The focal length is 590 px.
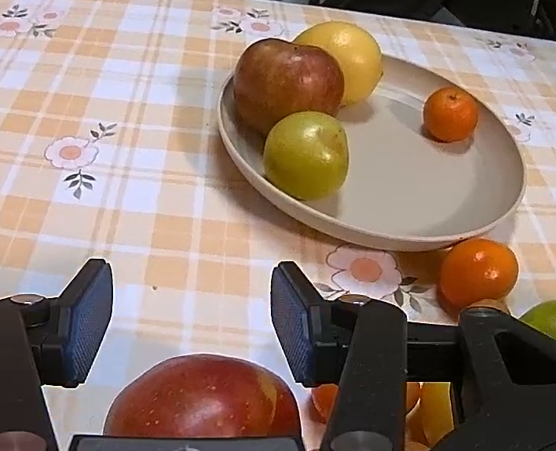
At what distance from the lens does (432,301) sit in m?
0.294

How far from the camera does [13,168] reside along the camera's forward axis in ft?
1.013

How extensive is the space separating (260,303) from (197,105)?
16.5 centimetres

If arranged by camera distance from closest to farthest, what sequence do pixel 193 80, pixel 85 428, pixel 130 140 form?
1. pixel 85 428
2. pixel 130 140
3. pixel 193 80

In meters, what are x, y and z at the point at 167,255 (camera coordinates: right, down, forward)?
(-0.054, 0.015, 0.287)

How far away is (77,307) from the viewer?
0.362 feet

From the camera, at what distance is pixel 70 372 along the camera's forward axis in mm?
100

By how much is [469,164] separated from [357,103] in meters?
0.090

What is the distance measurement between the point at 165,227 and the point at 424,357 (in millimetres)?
214

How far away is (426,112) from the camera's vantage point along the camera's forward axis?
389mm

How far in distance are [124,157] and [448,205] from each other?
195mm

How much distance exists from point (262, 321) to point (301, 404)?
0.151 ft

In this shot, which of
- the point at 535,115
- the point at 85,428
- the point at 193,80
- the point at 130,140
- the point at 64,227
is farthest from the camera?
the point at 535,115

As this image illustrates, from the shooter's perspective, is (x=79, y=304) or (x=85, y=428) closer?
(x=79, y=304)

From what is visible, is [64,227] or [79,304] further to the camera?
[64,227]

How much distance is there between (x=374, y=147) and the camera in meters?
0.374

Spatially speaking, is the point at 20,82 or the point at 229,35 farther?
the point at 229,35

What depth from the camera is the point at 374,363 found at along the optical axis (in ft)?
0.288

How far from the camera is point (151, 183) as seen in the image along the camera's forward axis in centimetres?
32.2

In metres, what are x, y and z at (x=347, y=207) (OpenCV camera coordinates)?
(0.039, -0.010, 0.329)

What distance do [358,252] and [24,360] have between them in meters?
0.244

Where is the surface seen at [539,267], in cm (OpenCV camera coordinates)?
(15.6, 2.9, 32.5)

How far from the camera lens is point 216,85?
0.406 meters
